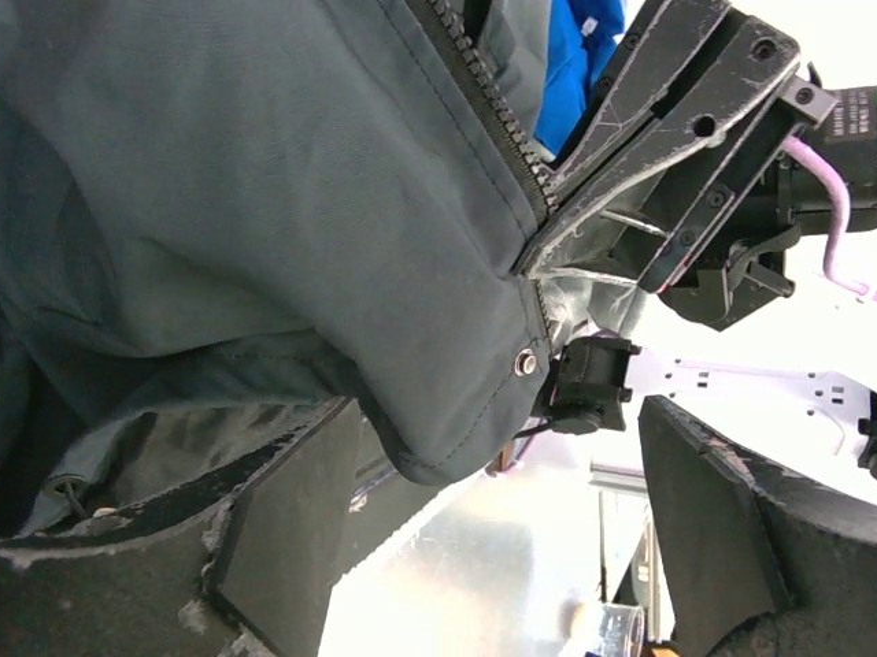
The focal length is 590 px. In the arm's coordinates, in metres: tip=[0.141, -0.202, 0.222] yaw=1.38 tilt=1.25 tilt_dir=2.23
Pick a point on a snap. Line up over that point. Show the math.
Snap: at (522, 363)
Going straight down, the gripper lands at: (123, 366)
Error right in the picture ≈ 0.059 m
Error up in the picture ≈ 0.001 m
Picture right, in the arm's axes = (cos(yaw), sin(yaw)) = (cos(1.38), sin(1.38)) = (0.190, 0.982)
Picture up, in the arm's axes = (-sin(yaw), cos(yaw)) = (-0.982, 0.190)
Move = error right × picture right + error up × picture up = 0.059 × (0.190, 0.982) + 0.001 × (-0.982, 0.190) = (0.010, 0.058) m
Target = tip + move = (0.141, -0.202) + (0.010, 0.058) = (0.151, -0.144) m
Distance to move = √(0.010² + 0.058²) = 0.059 m
Lined up to begin with (within 0.02 m)? 0.059 ≥ 0.02, so no
